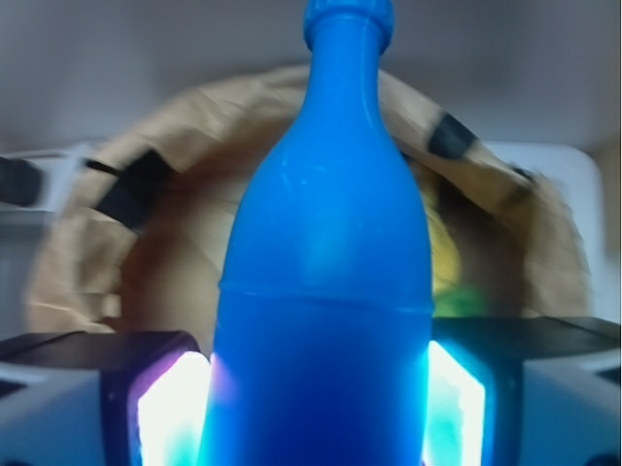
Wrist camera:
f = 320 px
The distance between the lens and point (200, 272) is 22.6 cm.
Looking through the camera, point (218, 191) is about 22.8 cm away.
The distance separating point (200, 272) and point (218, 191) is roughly 5.8 cm.
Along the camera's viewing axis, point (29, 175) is 24.3 cm out.
